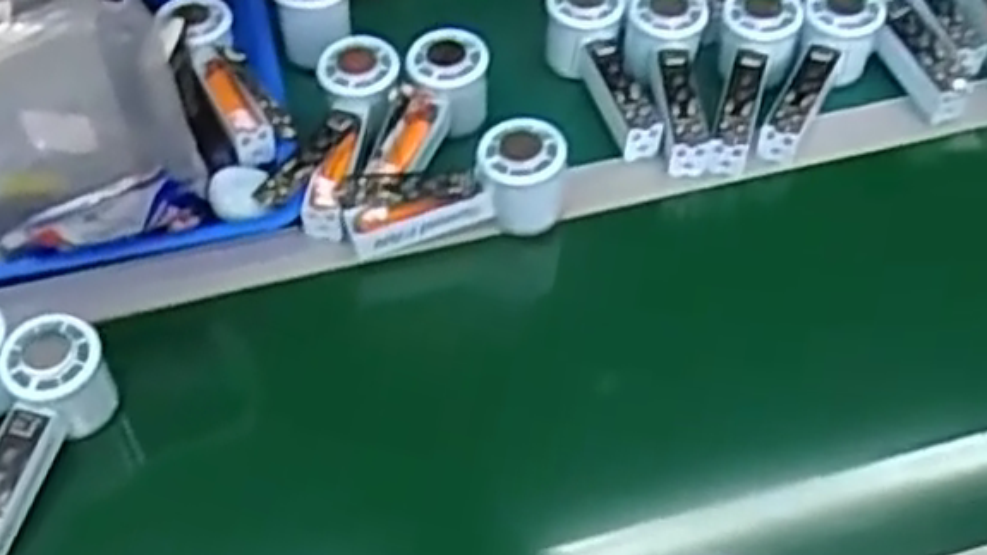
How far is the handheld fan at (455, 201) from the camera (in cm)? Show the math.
Opposite edges: (344, 215), (563, 182)
Real span ≈ 14.8 cm
Span in pixels = sqrt((563 - 344)^2 + (215 - 182)^2) = 221 px
Focal length ≈ 1150 px
Distance = focal length * real span / span in pixels = 1150 * 14.8 / 221 = 77.0 cm
